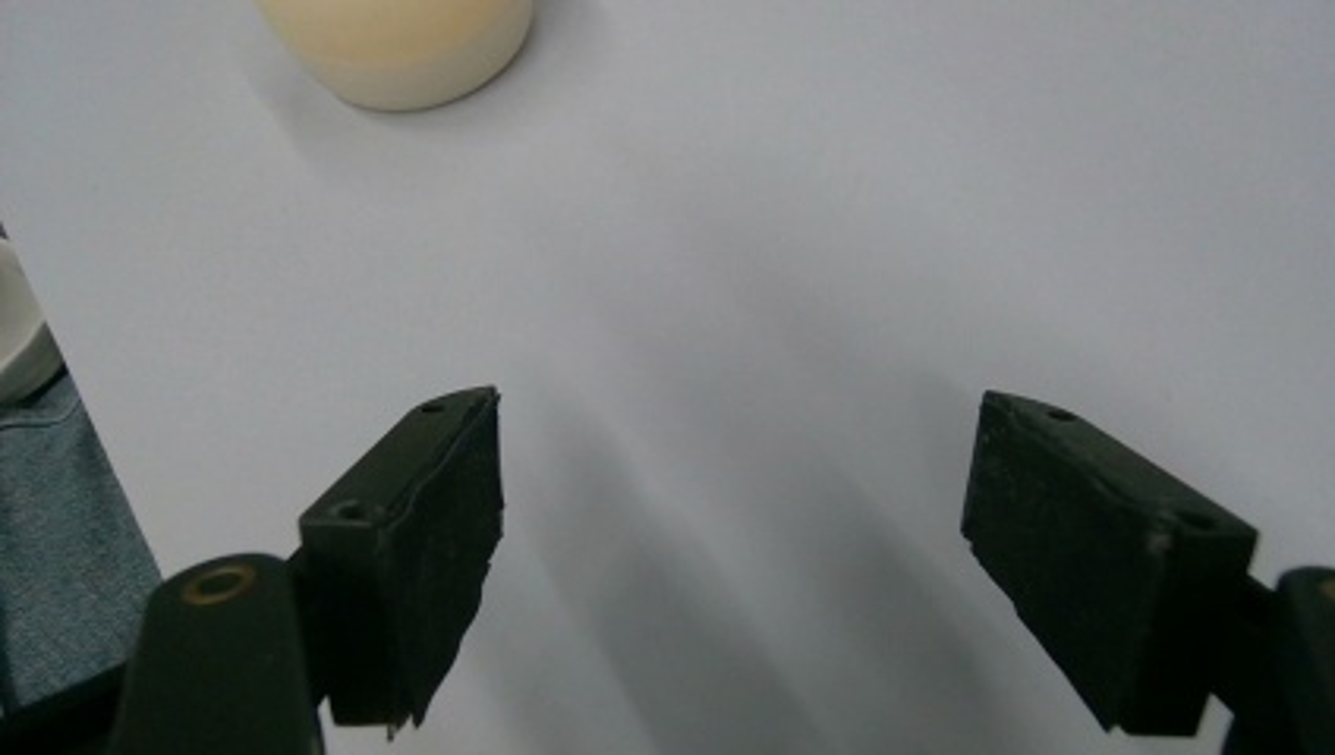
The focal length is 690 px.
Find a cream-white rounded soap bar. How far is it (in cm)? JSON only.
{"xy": [401, 55], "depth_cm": 15.3}
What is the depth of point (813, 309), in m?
0.138
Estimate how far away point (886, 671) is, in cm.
10.9
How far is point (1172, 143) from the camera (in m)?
0.148
